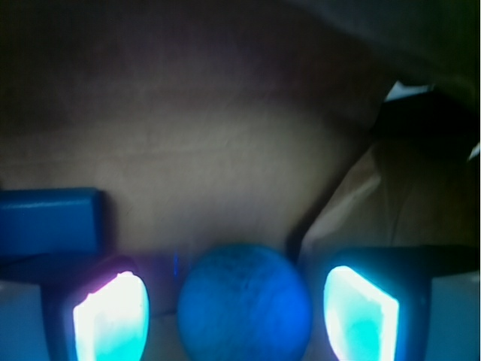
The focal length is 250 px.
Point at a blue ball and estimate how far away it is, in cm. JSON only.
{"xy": [244, 307], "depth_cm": 6.3}
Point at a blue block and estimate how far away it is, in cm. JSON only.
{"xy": [46, 221], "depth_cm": 6.8}
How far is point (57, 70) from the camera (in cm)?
7.9
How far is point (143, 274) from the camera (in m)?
0.086
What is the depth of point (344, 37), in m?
0.090
